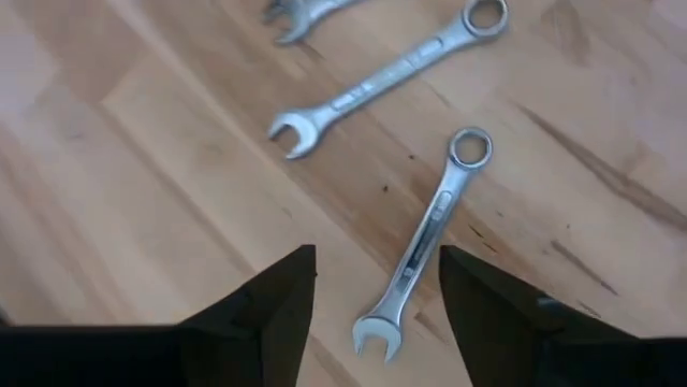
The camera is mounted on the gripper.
* **the wrench at (425,253) distance to camera:** 6.5in.
* **the spot at pixel (208,206) depth from viewpoint:** 7.4in.
* **further back: the spot at pixel (568,291) or the spot at pixel (129,210):** The spot at pixel (129,210).
* **the spot at pixel (501,117) vs the spot at pixel (180,23) farther:** The spot at pixel (180,23).
* **sensor-to-spot at pixel (330,17) distance:** 7.0in.
* **distance from camera to the spot at pixel (387,134):** 6.8in.
* **dist the spot at pixel (568,291) to the wrench at (425,253):** 2.6in.
